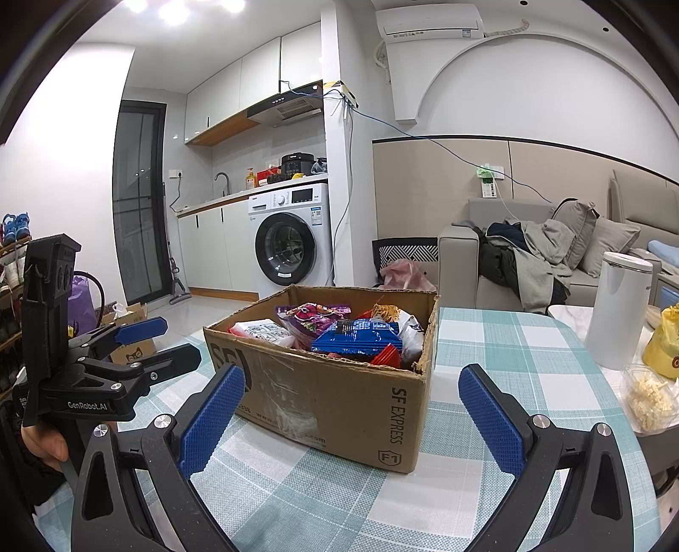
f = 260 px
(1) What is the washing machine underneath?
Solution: The washing machine is under the kitchen counter.
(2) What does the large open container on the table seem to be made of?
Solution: It seems to be made of brown corrugated cardboard.
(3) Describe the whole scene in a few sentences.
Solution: A home interior is seen from a gripper camera, with an open cardboard box of colorful packaged items on a table with a checked cloth. Behind it are a kitchen area with white cabinets and a front-loading washing machine, and a sofa piled with clothes and cushions. Another black gripper with blue pads is held by a hand on the left.
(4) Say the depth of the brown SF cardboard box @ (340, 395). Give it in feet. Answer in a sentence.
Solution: The brown SF cardboard box @ (340, 395) has a depth from the camera of 0.6 ft.
